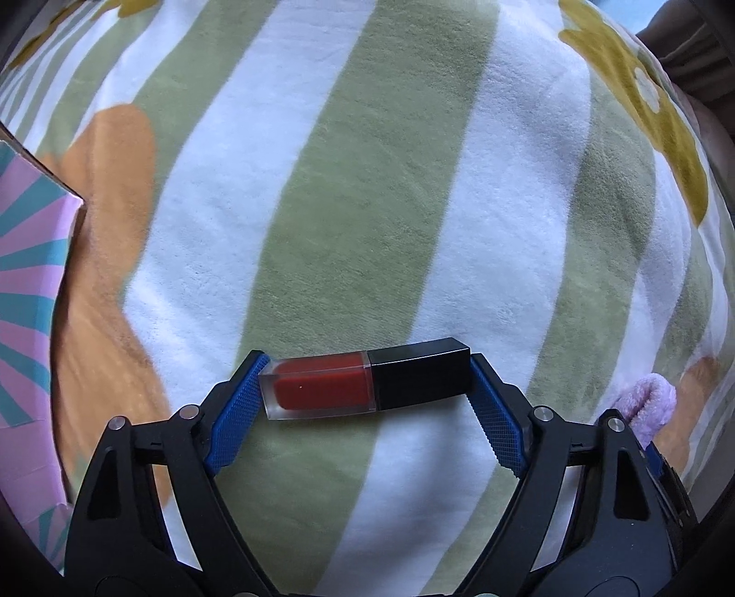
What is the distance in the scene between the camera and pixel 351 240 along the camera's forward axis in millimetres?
102

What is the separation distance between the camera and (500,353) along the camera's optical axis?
104mm

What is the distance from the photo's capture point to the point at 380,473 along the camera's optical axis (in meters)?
0.098

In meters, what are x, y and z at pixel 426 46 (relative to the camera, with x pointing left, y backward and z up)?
(-0.028, -0.096, 0.110)

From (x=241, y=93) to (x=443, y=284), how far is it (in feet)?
0.406

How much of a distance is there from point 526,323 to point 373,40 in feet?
0.479

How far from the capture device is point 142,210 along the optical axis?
3.78 inches

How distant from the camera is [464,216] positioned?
0.103 metres

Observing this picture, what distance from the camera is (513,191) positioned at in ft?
0.338

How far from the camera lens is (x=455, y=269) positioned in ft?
0.339

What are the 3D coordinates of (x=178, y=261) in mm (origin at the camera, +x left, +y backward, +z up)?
(77, -97, 9)

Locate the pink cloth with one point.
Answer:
[650,404]

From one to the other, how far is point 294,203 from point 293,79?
0.062 meters

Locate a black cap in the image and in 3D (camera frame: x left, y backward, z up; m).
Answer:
[421,375], at (-0.018, -0.092, -0.032)

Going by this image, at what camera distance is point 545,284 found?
104 millimetres

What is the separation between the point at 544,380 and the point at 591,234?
72mm

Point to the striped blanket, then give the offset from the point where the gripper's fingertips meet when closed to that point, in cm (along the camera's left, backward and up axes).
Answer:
[368, 184], offset (-0.1, 2.8, 7.2)
